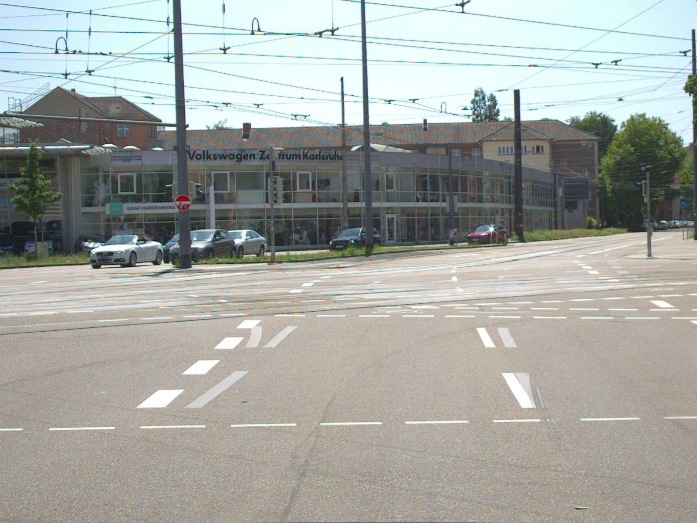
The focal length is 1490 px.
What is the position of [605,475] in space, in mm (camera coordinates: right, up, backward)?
(1618, -1337, -9377)

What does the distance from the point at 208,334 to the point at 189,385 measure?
587cm

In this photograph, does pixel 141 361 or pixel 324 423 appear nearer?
pixel 324 423

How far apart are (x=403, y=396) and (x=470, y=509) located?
5540 mm

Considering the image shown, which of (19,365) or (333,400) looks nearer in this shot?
(333,400)

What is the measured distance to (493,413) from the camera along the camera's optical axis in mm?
12666

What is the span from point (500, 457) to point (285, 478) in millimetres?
1773

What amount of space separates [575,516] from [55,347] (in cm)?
1201

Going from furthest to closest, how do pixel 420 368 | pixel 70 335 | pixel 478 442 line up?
1. pixel 70 335
2. pixel 420 368
3. pixel 478 442

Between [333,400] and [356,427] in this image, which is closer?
[356,427]

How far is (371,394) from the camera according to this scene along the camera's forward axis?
1416 centimetres

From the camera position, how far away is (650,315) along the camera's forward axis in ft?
78.8

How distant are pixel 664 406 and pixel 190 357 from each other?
6.71m

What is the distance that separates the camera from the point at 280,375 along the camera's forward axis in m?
15.8

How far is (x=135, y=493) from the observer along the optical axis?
8752 mm

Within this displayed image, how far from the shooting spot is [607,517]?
802 centimetres

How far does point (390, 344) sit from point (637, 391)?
216 inches

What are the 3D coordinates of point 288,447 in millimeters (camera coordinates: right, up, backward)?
(-430, -1328, -10722)

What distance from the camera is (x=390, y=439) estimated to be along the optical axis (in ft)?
36.2

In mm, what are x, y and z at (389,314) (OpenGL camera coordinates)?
(663, -857, -24193)

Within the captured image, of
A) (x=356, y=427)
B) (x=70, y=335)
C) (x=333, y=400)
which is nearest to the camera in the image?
(x=356, y=427)

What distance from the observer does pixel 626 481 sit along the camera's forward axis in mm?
9189

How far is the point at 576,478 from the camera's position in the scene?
30.6 feet
